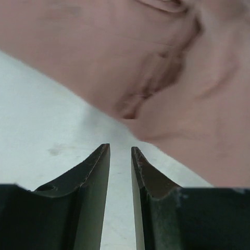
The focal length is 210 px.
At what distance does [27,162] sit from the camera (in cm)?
24.6

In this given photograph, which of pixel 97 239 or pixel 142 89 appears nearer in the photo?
pixel 97 239

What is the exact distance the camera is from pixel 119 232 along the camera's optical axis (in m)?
0.266

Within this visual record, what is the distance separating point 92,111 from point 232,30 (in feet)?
0.607

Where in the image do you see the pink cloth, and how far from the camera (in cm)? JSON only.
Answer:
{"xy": [211, 104], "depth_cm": 23.3}

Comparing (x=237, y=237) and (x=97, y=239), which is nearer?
(x=237, y=237)

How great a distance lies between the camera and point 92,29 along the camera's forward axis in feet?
0.754

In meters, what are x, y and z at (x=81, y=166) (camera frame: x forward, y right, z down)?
(0.100, -0.021, 0.021)

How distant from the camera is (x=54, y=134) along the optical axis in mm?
244

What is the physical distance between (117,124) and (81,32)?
11.2 cm

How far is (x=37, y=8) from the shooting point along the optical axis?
225 millimetres

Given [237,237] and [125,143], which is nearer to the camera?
[237,237]

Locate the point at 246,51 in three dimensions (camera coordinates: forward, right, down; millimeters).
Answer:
(233, 139, -85)

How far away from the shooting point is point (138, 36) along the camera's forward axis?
0.754ft

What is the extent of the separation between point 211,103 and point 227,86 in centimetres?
2.7

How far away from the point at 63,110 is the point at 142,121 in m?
0.094

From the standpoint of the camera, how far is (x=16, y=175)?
247 mm

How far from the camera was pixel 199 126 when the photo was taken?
0.766 feet
